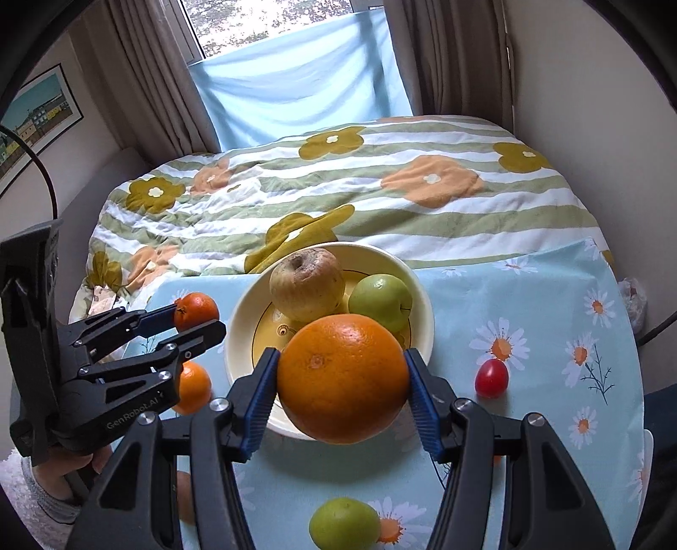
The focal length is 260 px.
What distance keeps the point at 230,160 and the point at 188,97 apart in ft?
1.881

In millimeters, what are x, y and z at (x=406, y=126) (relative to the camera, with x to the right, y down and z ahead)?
(263, -635, 851)

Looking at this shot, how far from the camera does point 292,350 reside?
0.105 m

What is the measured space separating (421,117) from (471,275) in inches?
40.12

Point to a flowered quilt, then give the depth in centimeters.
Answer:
[339,186], 72.8 centimeters

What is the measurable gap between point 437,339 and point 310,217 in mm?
539

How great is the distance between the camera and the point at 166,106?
0.905m

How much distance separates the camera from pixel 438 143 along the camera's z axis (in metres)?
0.768

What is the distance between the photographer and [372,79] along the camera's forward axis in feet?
3.367

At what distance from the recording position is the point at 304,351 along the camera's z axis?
10.0cm

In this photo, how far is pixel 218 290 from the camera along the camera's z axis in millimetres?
340

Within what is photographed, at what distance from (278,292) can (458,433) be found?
0.189 metres

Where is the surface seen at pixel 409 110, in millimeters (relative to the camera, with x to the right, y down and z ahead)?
(391, -996, 1162)

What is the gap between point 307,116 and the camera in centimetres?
120.2

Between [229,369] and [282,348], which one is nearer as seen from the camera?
[229,369]

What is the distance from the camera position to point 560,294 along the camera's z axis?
8.45 inches

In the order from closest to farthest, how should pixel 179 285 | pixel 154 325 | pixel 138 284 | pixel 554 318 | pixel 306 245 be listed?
pixel 154 325 < pixel 554 318 < pixel 179 285 < pixel 306 245 < pixel 138 284

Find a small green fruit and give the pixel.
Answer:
(344, 525)

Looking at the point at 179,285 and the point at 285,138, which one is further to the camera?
the point at 285,138
